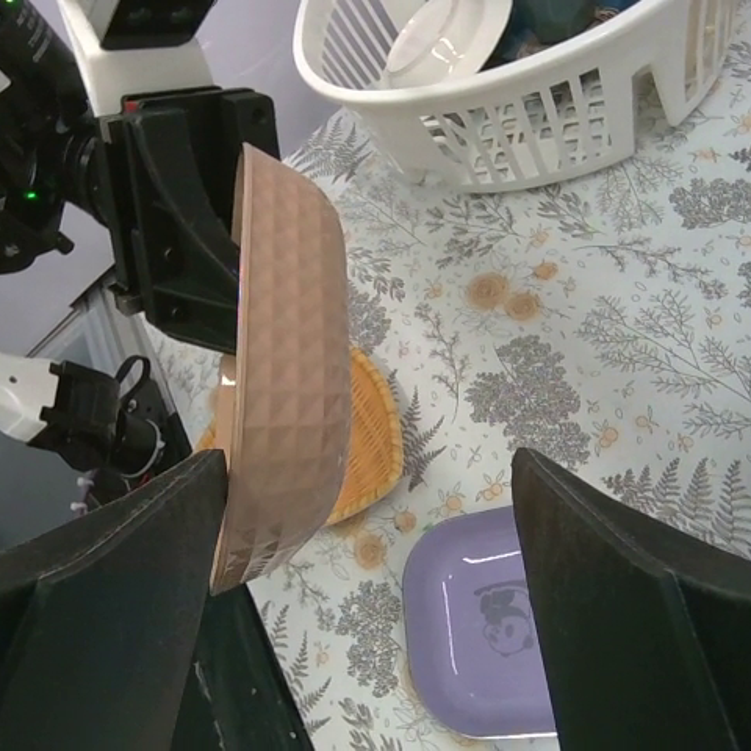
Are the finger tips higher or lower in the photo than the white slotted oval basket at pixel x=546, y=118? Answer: lower
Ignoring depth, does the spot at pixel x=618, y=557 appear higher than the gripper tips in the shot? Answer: no
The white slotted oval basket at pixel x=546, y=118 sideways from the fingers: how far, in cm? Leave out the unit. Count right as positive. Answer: 13.9
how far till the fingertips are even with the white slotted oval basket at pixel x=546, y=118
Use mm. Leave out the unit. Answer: 401
